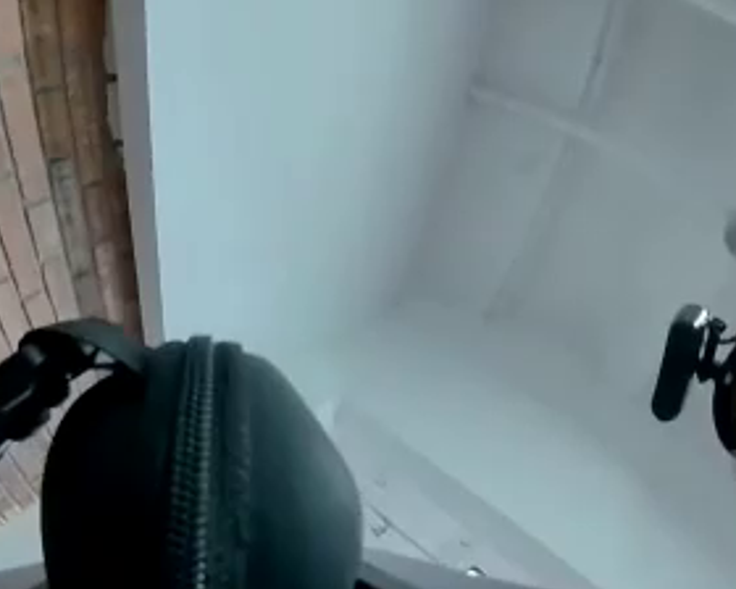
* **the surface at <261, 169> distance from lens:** 0.858 meters.
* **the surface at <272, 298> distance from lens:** 1.162 meters.
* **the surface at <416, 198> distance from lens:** 1.874 meters.
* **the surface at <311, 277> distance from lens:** 1.330 meters.
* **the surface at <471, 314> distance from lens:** 2.386 meters.
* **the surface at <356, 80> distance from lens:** 1.035 meters.
